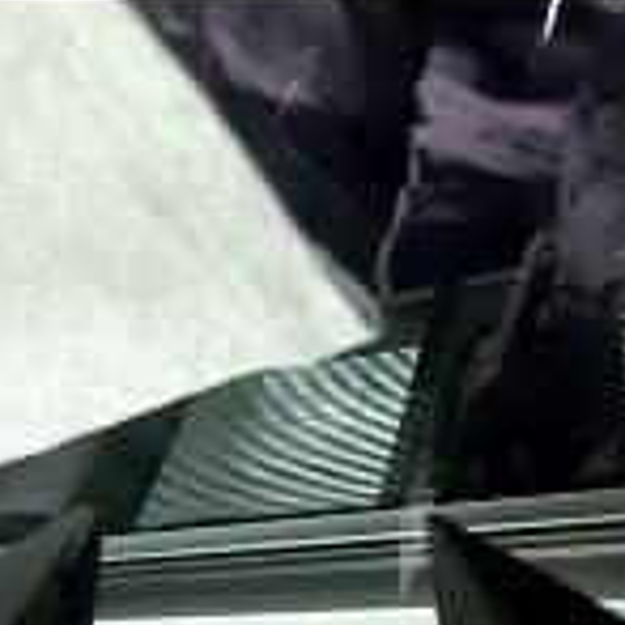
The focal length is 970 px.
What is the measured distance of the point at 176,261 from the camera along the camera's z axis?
0.217m

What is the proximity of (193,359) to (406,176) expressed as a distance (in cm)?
6.7

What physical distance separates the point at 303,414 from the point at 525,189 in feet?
0.309

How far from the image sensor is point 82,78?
0.194 m

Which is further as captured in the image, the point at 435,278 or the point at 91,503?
the point at 91,503

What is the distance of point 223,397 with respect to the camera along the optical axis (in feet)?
0.904

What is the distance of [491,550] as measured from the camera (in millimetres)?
149

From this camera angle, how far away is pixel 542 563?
29.1 cm

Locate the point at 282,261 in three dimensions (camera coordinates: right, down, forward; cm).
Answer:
(-0.6, -1.1, 20.9)

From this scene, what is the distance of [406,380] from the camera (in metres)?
0.256

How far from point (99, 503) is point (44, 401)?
0.075 metres

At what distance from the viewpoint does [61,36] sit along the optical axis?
0.189 meters

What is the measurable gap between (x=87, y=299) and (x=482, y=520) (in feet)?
0.439

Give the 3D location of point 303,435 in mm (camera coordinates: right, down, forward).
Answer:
(-2, 35, 279)

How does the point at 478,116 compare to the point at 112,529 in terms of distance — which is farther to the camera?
the point at 112,529

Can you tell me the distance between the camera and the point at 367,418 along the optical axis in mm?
268

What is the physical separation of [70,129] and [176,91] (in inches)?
1.05

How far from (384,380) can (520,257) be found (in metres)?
0.053

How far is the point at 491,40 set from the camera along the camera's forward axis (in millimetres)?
192

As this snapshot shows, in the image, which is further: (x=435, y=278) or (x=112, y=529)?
(x=112, y=529)

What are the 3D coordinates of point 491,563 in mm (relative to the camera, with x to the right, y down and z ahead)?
(26, 37, 142)
